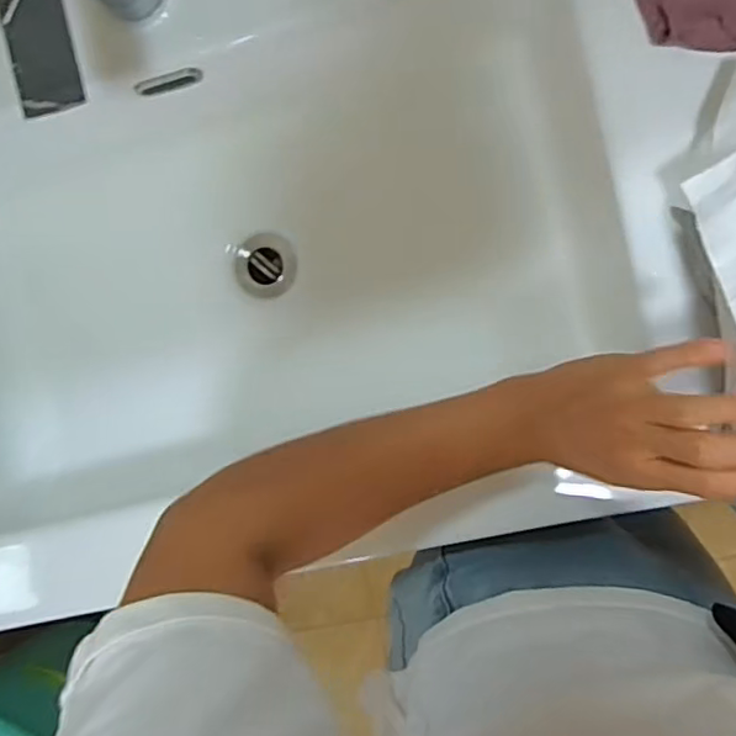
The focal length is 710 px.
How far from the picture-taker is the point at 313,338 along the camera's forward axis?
2.231 ft

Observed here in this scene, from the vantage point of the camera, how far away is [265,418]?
69.5 centimetres

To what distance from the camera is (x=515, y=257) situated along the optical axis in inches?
24.00

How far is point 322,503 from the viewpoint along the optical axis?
407mm

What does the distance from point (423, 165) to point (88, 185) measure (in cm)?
34.7

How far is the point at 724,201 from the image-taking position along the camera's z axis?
0.39 meters

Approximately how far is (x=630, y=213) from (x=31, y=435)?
0.57 meters

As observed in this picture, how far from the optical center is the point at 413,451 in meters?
0.43

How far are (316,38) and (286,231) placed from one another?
0.578 ft

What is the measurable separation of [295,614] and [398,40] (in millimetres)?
1076

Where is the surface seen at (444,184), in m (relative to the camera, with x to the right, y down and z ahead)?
(0.067, -0.165, 0.614)

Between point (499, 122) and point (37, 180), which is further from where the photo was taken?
point (37, 180)

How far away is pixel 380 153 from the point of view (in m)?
0.62

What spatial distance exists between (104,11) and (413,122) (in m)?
0.25

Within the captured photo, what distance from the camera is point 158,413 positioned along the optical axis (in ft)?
2.49

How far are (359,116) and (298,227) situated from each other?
118 millimetres

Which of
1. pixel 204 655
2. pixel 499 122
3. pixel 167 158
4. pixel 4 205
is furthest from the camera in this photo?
pixel 167 158

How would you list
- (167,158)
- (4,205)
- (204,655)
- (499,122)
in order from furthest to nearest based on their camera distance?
(167,158) > (4,205) > (499,122) > (204,655)

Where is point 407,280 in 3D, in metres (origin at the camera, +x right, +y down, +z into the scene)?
(0.037, -0.085, 0.652)

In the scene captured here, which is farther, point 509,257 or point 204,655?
point 509,257

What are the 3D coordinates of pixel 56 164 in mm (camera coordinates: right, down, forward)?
(-306, -203, 686)

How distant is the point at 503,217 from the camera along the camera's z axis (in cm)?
60.6
